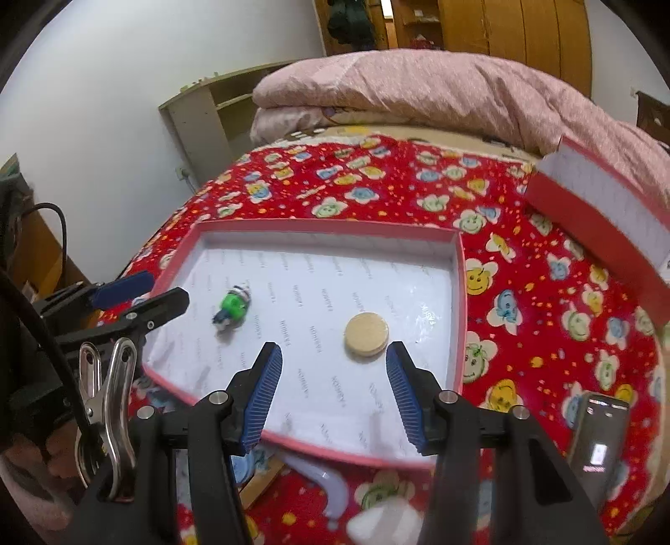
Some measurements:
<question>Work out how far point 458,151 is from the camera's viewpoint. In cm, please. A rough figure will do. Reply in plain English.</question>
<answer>The camera is separated from point 458,151 by 38 centimetres.</answer>
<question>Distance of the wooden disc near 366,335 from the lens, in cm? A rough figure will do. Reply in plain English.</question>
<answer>The z-distance from the camera to the wooden disc near 366,335 is 18 centimetres.</answer>
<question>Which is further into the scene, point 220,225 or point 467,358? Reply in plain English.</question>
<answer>Comparing how far point 220,225 and point 467,358 are from the camera, the farther is point 220,225.</answer>
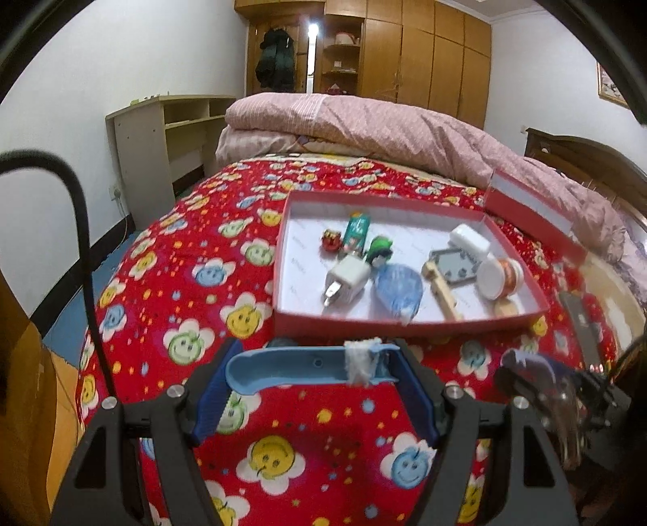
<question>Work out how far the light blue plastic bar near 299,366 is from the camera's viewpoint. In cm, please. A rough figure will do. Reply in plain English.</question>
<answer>The camera is separated from the light blue plastic bar near 299,366 by 10 centimetres.</answer>
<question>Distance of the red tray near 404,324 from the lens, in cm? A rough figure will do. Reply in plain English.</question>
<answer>The z-distance from the camera to the red tray near 404,324 is 15 centimetres.</answer>
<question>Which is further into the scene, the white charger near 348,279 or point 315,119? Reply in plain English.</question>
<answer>Comparing how far the white charger near 348,279 and point 315,119 are from the camera, the farther is point 315,119.</answer>
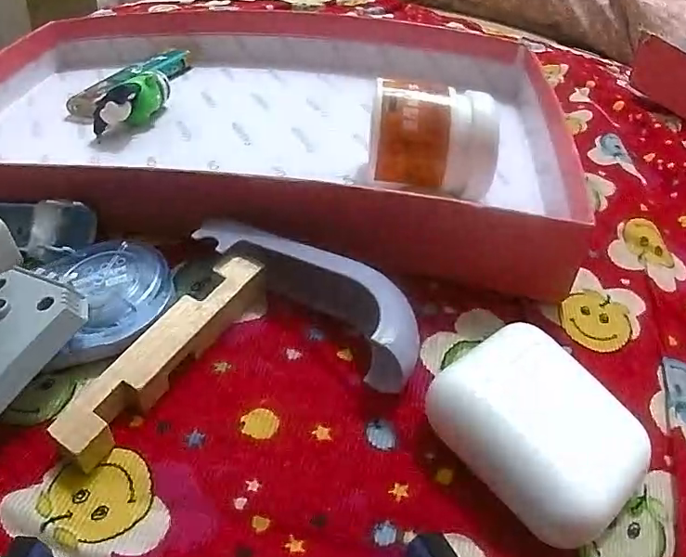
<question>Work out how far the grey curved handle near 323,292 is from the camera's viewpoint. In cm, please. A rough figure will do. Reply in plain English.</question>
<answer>The camera is separated from the grey curved handle near 323,292 by 16 centimetres.</answer>
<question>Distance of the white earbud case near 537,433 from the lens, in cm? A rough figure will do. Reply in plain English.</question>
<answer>The z-distance from the camera to the white earbud case near 537,433 is 12 centimetres.</answer>
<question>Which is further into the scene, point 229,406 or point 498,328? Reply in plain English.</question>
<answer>Comparing how far point 229,406 and point 498,328 are from the camera, the farther is point 498,328.</answer>
